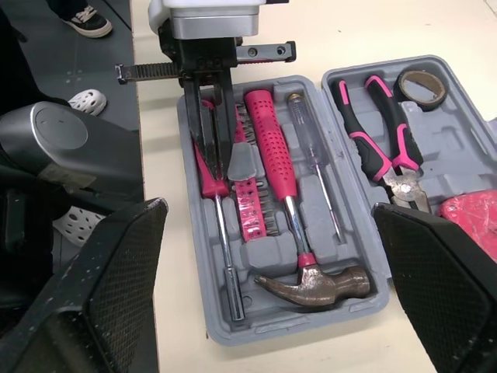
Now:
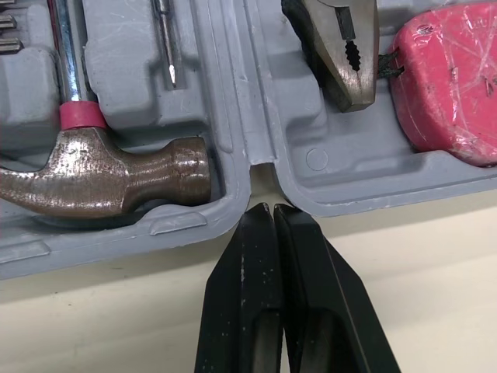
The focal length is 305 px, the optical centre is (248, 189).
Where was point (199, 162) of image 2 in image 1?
[364, 277]
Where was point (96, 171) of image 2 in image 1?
[322, 284]
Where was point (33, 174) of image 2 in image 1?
[298, 286]
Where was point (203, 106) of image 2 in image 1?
[356, 251]
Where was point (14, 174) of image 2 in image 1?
[291, 287]
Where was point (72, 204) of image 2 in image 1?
[314, 299]
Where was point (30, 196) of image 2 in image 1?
[298, 296]
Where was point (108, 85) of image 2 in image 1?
[319, 246]
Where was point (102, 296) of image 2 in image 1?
[320, 346]
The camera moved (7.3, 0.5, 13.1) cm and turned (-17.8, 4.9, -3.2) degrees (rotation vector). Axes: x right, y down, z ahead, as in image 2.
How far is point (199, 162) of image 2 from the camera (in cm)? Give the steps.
In image 1: (364, 277)
Lens distortion: small
With the camera's turn undone = (364, 277) rotated by (17.8, -4.9, 3.2) degrees = (329, 184)
Parallax in x = 329 − 199 = 130 px
Pixels from centre = 329 − 248 = 81 px
Depth = (focal length × move right − pixels from centre × move ahead) ÷ parallax = (305 × 7.3 − 81 × 13.1) ÷ 130 = (2226.5 − 1061.1) ÷ 130 = 1165.4 ÷ 130 = 9.0 cm
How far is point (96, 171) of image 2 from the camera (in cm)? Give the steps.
In image 1: (322, 284)
Lens distortion: small
With the camera's turn undone = (322, 284) rotated by (17.8, -4.9, 3.2) degrees = (289, 189)
Parallax in x = 289 − 96 = 193 px
Pixels from centre = 289 − 248 = 41 px
Depth = (focal length × move right − pixels from centre × move ahead) ÷ parallax = (305 × 7.3 − 41 × 13.1) ÷ 193 = (2226.5 − 537.1) ÷ 193 = 1689.4 ÷ 193 = 8.8 cm
